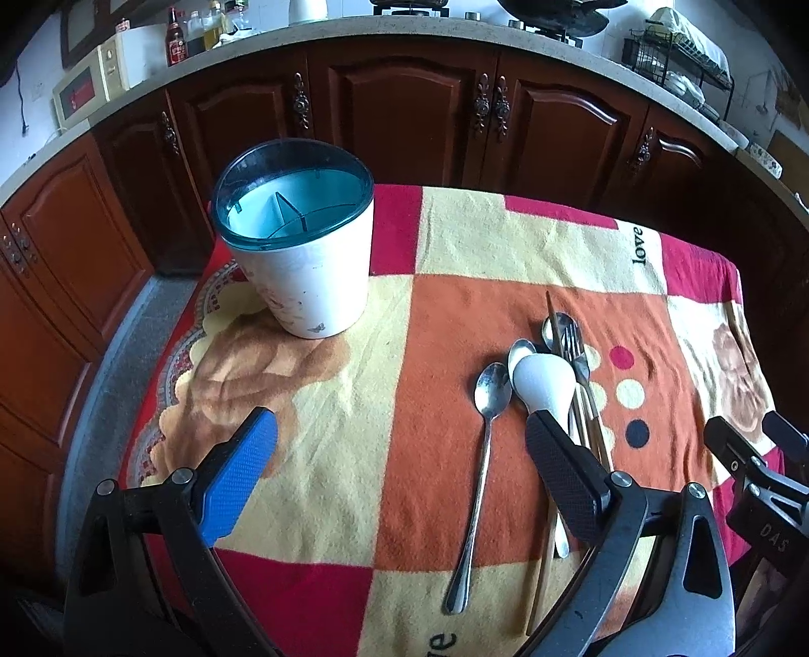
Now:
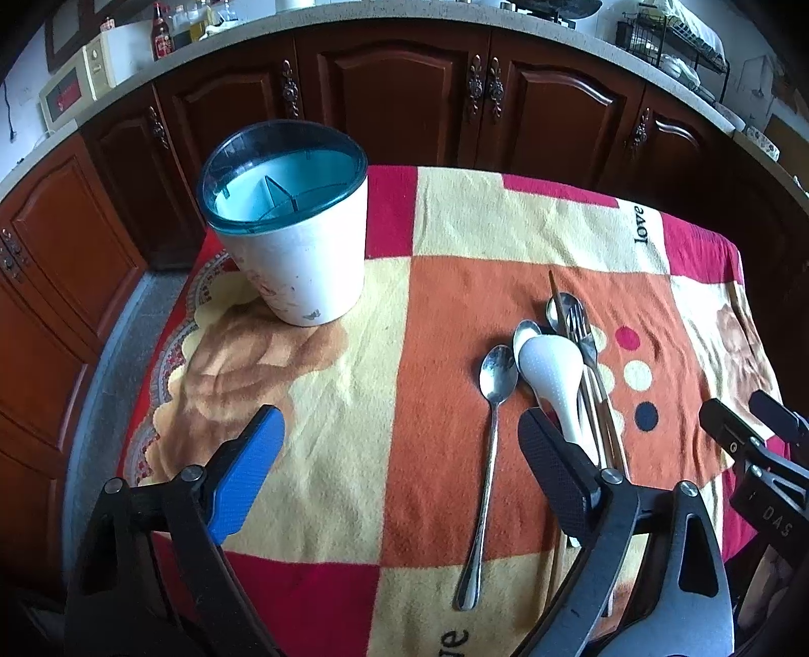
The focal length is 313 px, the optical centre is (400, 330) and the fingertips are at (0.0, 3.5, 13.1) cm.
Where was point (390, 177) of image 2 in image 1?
[396, 196]
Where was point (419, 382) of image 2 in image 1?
[417, 395]
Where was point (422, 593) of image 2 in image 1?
[412, 595]
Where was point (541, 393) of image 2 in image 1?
[533, 409]
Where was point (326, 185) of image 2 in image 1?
[334, 205]
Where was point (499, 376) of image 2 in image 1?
[494, 392]
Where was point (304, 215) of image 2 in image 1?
[313, 235]
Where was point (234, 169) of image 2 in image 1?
[246, 184]
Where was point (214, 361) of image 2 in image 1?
[221, 368]
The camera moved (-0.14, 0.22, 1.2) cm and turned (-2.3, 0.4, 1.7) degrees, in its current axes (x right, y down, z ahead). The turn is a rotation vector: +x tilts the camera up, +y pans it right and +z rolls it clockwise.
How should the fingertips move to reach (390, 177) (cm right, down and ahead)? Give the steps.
In image 1: (396, 196)
Lens distortion: small
Corrected for the turn = (396, 196) rotated by (2.3, -0.4, -1.7) degrees = (389, 181)
Parallax in y = 181 - 177 = 4 px, too small to triangulate
Depth by eye ≈ 30.1 cm
Right of the camera ≈ -1.0 cm
Down from the camera ≈ -16.2 cm
From the fingertips = (right, down, depth) - fingertips = (-1.0, -16.2, 30.1) - (0.0, 3.5, 13.1) = (-1.0, -19.7, 17.0) cm
Between the fingers? no
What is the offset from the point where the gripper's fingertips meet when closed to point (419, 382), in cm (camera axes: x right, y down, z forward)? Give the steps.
In image 1: (417, 395)
Lens distortion: small
Corrected for the turn = (417, 395) rotated by (2.3, -0.4, -1.7) degrees = (416, 381)
Parallax in x = 416 - 419 = -3 px, too small to triangulate
Depth by eye ≈ 22.7 cm
Right of the camera = (x - centre x) * depth / focal length = (419 - 400) * 22.7 / 313 = 1.4 cm
Down from the camera = (y - centre y) * depth / focal length = (382 - 330) * 22.7 / 313 = 3.8 cm
From the fingertips = (right, down, depth) - fingertips = (1.4, 3.8, 22.7) - (0.0, 3.5, 13.1) = (1.4, 0.3, 9.6) cm
Between the fingers? no
